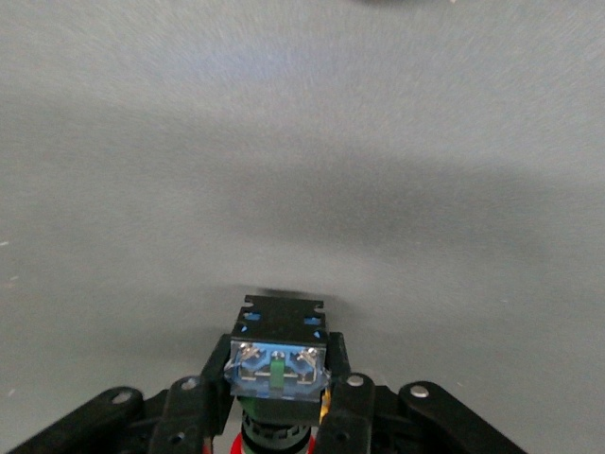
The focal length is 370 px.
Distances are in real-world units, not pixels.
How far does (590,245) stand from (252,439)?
0.15 m

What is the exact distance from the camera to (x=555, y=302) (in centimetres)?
15.5

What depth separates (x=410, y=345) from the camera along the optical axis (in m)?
0.17

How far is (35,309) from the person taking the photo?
168mm

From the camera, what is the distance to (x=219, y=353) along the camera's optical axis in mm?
140

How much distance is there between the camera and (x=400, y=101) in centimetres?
13.0

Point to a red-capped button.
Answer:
(237,445)

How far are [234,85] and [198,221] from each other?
5.5 cm

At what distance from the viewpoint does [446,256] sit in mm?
150

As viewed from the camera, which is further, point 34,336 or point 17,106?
point 34,336

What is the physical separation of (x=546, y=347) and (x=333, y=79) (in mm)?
149

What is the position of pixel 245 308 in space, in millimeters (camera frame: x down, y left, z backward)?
(30, 23, -141)

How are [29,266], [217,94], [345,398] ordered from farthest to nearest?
[29,266], [217,94], [345,398]

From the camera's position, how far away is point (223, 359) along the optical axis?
136 mm

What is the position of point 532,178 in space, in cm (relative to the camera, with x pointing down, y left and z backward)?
(-2.0, -8.6, -13.7)

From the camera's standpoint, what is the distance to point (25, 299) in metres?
0.17

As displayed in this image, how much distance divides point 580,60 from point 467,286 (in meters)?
0.09

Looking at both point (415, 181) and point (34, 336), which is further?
point (34, 336)
